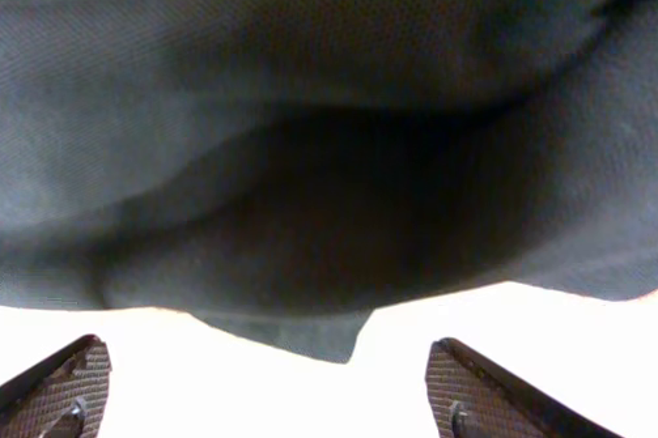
Input: left/right distance from the fingertips to the black fabric at (246, 145)
[cm]
Output: 0.5 cm to the left
Input: Which direction along the image's vertical axis must the gripper shift to point at the black fabric at (246, 145)?
Output: up
Input: would 1.2 cm of forward travel leave the gripper short of the black fabric at (246, 145)
Reply YES or NO.
Output: YES
